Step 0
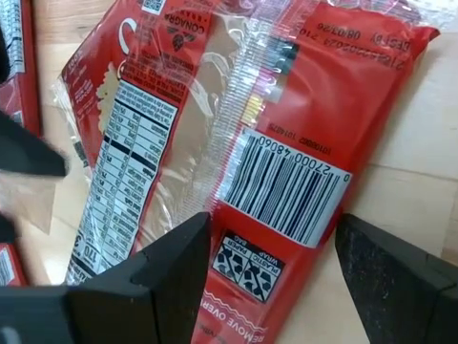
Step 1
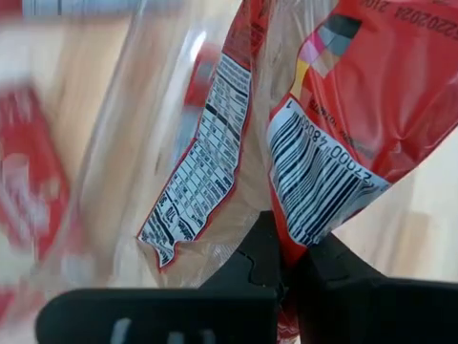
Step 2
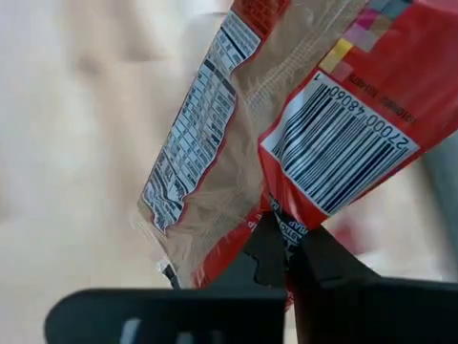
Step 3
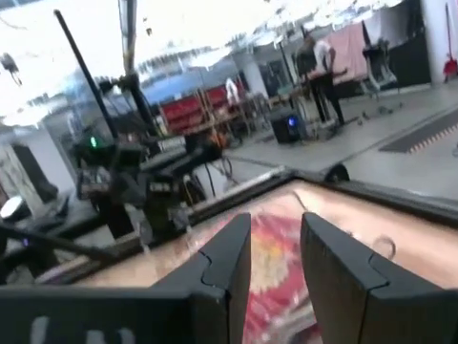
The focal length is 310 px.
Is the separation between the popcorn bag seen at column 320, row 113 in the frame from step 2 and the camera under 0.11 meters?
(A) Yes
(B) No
A
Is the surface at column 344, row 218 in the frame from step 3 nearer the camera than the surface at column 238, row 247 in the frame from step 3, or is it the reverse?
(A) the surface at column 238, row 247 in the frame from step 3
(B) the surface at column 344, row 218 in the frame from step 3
A
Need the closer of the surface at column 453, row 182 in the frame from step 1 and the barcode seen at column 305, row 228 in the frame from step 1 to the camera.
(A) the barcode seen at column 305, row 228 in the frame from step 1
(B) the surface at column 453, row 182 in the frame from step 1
A
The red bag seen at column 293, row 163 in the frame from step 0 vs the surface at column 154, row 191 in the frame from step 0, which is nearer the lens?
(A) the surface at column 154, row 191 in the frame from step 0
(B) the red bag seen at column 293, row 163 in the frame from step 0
B
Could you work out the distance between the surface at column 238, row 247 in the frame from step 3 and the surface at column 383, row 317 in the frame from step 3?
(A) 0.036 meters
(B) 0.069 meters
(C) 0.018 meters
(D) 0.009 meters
A
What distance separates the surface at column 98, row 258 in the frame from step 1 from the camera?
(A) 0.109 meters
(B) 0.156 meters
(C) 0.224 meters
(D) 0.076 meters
C
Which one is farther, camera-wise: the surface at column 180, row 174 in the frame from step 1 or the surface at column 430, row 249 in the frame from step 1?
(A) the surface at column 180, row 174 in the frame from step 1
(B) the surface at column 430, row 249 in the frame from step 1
B
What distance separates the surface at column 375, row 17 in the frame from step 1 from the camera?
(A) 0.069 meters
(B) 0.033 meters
A
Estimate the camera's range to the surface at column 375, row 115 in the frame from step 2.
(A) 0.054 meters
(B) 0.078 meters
B
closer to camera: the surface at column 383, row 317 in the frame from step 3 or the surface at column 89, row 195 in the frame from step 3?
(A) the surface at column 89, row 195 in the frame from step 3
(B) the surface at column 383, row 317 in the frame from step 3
B
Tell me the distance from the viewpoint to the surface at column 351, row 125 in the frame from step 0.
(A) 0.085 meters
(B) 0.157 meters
A
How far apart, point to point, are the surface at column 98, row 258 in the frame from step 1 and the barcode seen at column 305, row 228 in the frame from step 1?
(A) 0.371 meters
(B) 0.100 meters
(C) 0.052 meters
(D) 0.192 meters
D
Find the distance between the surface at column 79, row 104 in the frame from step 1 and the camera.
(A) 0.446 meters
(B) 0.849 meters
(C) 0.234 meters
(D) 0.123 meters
C
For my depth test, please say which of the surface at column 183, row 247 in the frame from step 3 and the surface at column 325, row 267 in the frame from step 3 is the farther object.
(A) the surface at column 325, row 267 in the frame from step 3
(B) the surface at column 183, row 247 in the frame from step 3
B
